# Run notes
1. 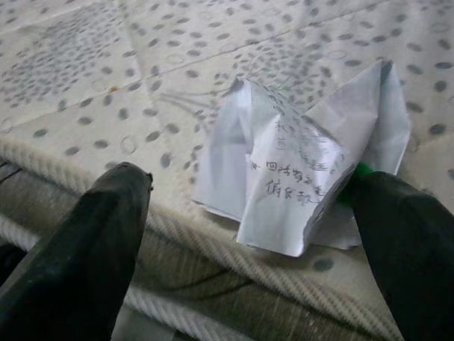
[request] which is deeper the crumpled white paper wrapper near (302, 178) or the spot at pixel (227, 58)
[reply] the spot at pixel (227, 58)
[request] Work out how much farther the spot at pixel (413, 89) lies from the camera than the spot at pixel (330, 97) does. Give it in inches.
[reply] 2 inches
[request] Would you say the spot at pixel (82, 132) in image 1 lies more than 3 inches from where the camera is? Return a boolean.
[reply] true
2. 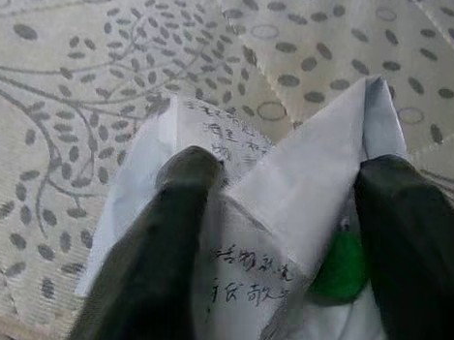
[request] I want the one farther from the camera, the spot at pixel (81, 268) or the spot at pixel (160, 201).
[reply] the spot at pixel (81, 268)
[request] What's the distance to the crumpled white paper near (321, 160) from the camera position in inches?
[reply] 4 inches
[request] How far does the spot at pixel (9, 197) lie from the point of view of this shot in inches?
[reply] 4 inches
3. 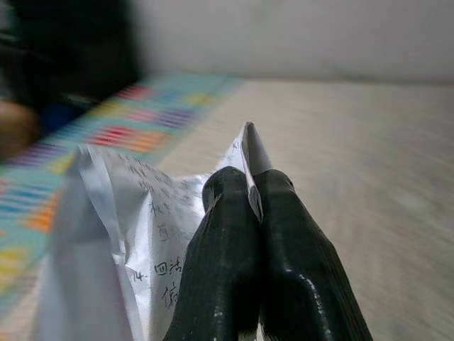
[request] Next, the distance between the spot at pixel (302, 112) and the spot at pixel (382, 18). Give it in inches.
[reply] 17 inches
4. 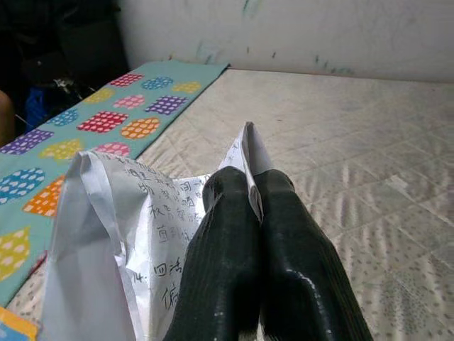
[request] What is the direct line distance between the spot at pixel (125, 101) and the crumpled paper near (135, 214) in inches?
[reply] 43 inches
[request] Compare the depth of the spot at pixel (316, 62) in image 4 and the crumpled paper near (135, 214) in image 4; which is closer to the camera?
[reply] the crumpled paper near (135, 214) in image 4
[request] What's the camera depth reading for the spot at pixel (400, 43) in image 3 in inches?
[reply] 38 inches
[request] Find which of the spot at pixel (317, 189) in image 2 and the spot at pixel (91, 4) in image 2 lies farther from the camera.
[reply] the spot at pixel (91, 4) in image 2
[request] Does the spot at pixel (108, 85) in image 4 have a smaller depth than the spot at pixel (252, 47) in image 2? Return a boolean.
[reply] false
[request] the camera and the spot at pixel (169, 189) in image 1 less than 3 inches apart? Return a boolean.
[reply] false
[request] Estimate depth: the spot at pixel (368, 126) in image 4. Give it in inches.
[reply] 33 inches
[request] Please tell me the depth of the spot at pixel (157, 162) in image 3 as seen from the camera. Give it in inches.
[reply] 32 inches
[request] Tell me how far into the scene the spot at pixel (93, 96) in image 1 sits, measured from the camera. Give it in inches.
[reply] 7 inches
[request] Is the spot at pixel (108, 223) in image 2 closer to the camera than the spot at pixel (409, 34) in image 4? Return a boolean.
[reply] true
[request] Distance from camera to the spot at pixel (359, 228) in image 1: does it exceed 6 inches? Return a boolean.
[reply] false
